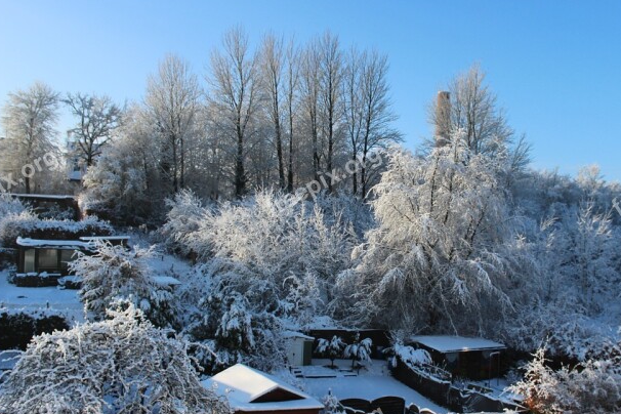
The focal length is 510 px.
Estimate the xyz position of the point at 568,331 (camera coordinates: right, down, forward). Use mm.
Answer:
(10204, 4931, 19230)

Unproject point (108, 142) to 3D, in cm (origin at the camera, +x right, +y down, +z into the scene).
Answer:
(-1475, -468, 3841)

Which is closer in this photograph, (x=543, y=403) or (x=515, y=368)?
(x=543, y=403)

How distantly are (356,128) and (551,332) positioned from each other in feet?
67.1

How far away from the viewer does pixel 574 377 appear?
13.4m

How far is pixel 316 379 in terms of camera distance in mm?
18214

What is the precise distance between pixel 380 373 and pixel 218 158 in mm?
22062

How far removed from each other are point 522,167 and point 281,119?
1783 centimetres

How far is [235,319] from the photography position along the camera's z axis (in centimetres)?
1709

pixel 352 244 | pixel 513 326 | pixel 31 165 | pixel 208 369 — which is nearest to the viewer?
pixel 208 369

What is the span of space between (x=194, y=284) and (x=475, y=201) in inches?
488

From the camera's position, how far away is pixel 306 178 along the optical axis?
37.1 metres

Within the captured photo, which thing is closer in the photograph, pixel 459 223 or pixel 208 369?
pixel 208 369

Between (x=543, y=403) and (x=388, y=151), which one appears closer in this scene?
(x=543, y=403)

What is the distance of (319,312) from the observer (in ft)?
74.5

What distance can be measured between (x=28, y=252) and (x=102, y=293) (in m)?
11.1

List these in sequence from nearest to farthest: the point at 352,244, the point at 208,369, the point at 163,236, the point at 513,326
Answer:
the point at 208,369
the point at 513,326
the point at 352,244
the point at 163,236

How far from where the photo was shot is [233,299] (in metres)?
18.2

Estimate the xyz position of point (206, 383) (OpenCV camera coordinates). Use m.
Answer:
(-2.55, 4.37, 12.65)

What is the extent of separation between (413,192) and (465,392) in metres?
9.05

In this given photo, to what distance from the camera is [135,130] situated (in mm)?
34688

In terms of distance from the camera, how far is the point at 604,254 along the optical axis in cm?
2639

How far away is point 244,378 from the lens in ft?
43.5
